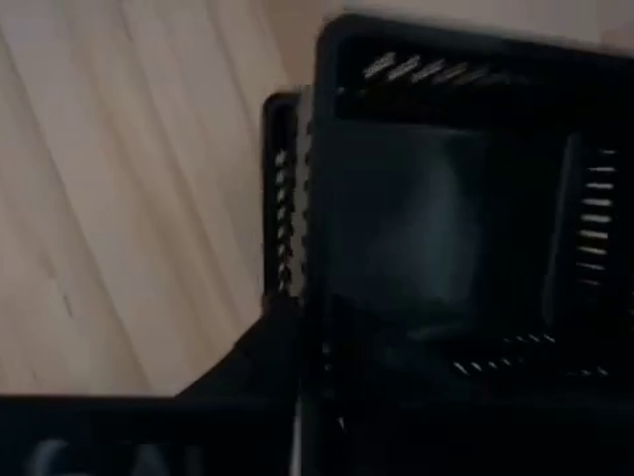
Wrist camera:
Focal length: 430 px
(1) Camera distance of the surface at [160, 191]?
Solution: Depth: 7.9 inches.
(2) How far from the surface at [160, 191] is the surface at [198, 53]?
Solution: 2.6 inches
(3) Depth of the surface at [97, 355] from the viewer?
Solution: About 8.1 inches from the camera.
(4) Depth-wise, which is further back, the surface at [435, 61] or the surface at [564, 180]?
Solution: It would be the surface at [564, 180].
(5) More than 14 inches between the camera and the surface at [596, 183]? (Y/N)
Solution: N
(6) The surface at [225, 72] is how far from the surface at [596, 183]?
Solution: The distance is about 6.7 inches.
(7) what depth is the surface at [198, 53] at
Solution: Around 7.6 inches.
